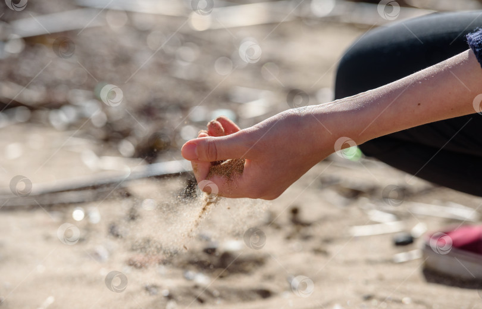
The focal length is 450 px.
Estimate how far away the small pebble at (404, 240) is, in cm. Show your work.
Edge pixels: (393, 242), (413, 236)
True size ≈ 11.1 cm
Apparent size = sqrt((413 - 393)^2 + (242 - 236)^2) = 21 px
Depth = focal length * true size / apparent size = 450 * 11.1 / 21 = 237.9 cm
